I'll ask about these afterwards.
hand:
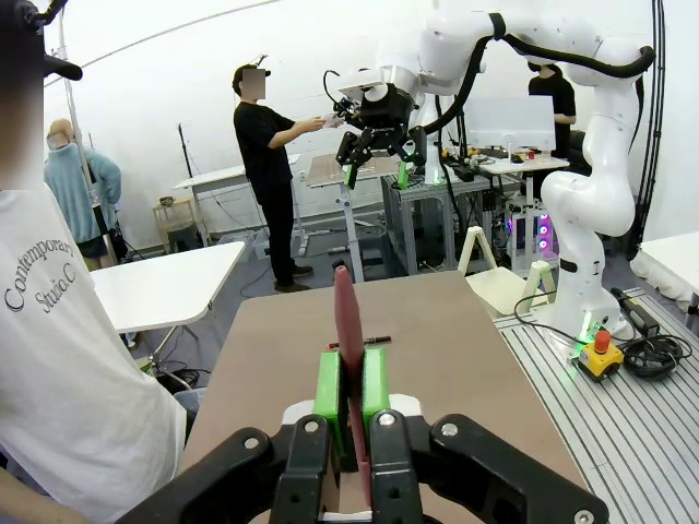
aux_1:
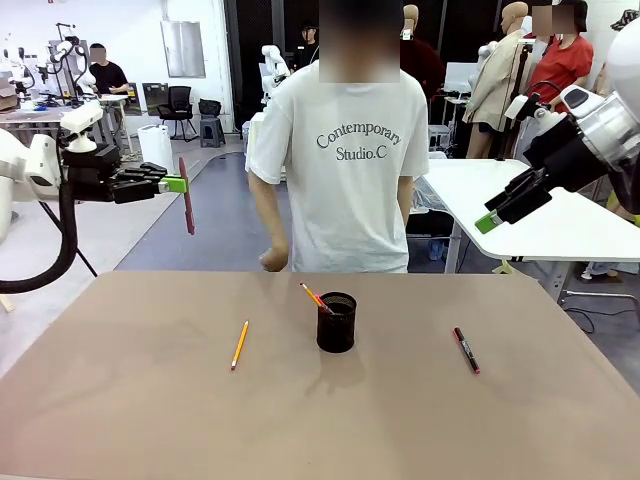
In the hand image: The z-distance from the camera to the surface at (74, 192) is 2.1 m.
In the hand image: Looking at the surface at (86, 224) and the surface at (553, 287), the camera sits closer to the surface at (553, 287).
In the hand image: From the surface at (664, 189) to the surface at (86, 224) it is 4.0 m.
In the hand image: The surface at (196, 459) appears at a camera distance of 0.6 m.
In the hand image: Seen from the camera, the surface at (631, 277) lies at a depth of 2.5 m.
